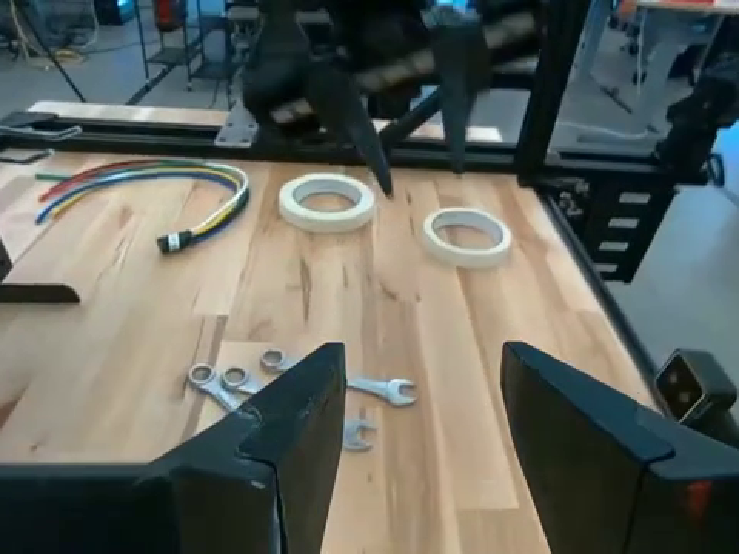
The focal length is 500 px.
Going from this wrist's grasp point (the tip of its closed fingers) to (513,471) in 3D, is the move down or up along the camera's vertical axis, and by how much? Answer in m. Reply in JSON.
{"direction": "down", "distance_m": 0.116}

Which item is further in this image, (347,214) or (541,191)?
(541,191)

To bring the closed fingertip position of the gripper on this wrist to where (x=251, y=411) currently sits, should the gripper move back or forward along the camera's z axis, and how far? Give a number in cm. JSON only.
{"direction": "back", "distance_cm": 3.5}

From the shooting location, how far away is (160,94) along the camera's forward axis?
3358 mm

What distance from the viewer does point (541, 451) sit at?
0.281 feet

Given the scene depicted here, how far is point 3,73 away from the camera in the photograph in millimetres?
3429

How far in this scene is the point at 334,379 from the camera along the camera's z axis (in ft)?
0.295

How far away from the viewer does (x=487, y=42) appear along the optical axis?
29.1cm

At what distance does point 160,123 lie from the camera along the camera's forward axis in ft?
2.428

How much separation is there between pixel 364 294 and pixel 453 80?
0.248 m

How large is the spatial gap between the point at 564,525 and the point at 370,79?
27.8 centimetres

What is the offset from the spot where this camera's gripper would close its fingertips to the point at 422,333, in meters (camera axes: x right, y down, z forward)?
(0.035, 0.030, 0.339)

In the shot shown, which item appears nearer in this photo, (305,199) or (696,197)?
(305,199)

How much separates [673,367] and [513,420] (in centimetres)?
35.0

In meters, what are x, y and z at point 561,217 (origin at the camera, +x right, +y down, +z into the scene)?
(0.243, -0.075, 0.627)

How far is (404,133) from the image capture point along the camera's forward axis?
690mm

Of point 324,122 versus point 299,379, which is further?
point 324,122

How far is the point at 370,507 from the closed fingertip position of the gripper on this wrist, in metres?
0.244

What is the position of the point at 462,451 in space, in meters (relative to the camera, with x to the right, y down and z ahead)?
(0.067, 0.125, 0.354)

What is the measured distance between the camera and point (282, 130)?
331 millimetres

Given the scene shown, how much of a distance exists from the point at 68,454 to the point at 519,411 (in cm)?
34.4

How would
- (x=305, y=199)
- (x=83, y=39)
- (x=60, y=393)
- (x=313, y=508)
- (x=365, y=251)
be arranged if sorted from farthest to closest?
(x=83, y=39)
(x=305, y=199)
(x=365, y=251)
(x=60, y=393)
(x=313, y=508)

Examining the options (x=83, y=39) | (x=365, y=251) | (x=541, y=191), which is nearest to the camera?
(x=365, y=251)

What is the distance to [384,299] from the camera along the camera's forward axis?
48.3 cm

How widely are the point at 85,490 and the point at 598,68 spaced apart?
497.7 centimetres

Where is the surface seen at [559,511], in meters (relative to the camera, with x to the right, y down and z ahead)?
(0.031, 0.038, 0.080)

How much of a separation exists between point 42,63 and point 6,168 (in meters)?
3.836
